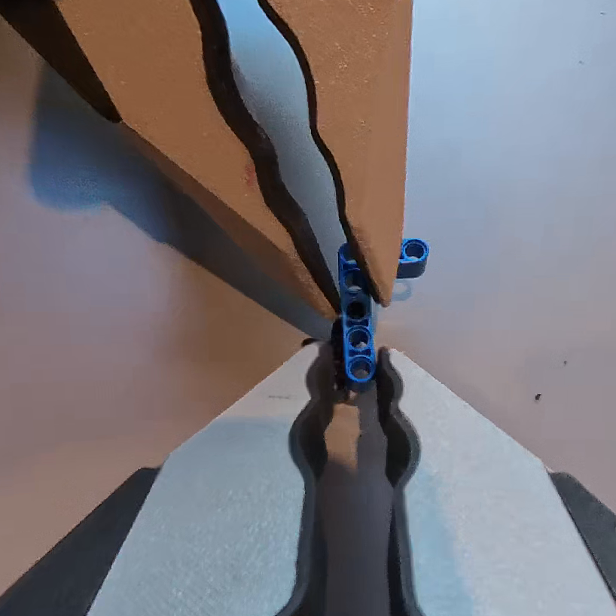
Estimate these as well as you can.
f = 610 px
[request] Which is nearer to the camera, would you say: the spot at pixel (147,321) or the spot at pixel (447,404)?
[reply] spot at pixel (447,404)
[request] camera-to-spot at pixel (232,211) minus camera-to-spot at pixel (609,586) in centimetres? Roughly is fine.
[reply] 7
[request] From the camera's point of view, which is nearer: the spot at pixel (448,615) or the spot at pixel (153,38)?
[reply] spot at pixel (448,615)
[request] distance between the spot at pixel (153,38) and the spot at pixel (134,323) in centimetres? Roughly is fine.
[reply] 8
